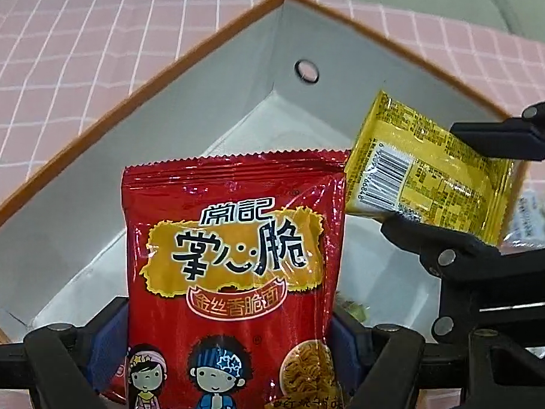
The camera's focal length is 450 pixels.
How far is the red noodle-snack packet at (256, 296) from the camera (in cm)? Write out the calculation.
Real size ~ 6.3 cm
Edge pixels: (129, 298), (333, 295)
Apparent size = sqrt((333 - 129)**2 + (298 - 295)**2) = 204 px
Depth = focal length * real size / apparent size = 450 * 6.3 / 204 = 13.9 cm
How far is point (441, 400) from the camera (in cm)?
26.4
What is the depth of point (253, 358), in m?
0.125
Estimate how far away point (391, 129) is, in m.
0.188
